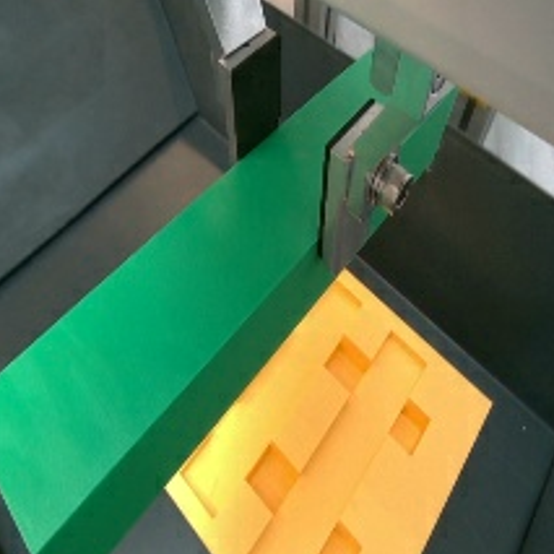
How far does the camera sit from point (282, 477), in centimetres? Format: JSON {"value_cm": 35.1}
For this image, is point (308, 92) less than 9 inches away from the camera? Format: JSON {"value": false}
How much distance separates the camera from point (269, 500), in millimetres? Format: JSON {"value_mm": 343}
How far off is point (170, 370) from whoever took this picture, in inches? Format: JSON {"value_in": 4.1}
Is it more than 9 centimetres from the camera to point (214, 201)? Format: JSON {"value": true}
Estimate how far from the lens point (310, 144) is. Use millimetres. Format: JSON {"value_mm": 148}
